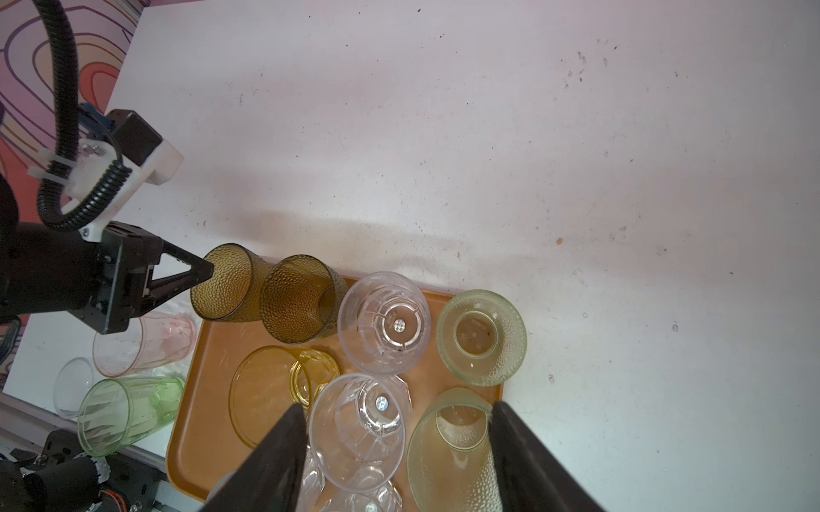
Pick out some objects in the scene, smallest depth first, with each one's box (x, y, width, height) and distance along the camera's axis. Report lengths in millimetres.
1. clear plastic cup: [308, 374, 104, 119], 298 mm
2. amber textured cup: [191, 243, 80, 79], 312 mm
3. amber textured cup: [260, 255, 88, 89], 322 mm
4. green cup: [77, 377, 107, 80], 324 mm
5. clear plastic cup: [338, 272, 94, 103], 330 mm
6. clear plastic cup: [93, 312, 103, 66], 333 mm
7. orange tray: [167, 291, 336, 220], 358 mm

